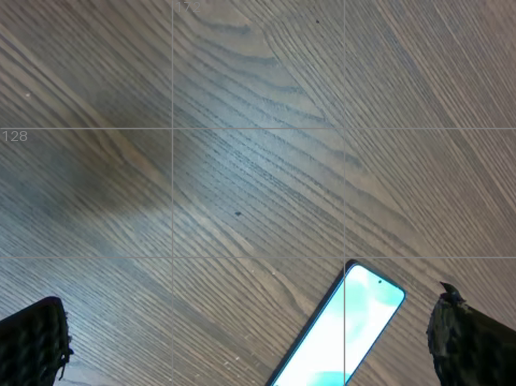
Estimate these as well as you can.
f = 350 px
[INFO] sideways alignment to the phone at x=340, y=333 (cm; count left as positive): -9.9
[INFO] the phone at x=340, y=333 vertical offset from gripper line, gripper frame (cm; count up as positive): -19.9
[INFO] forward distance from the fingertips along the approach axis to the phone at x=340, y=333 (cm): 17.4
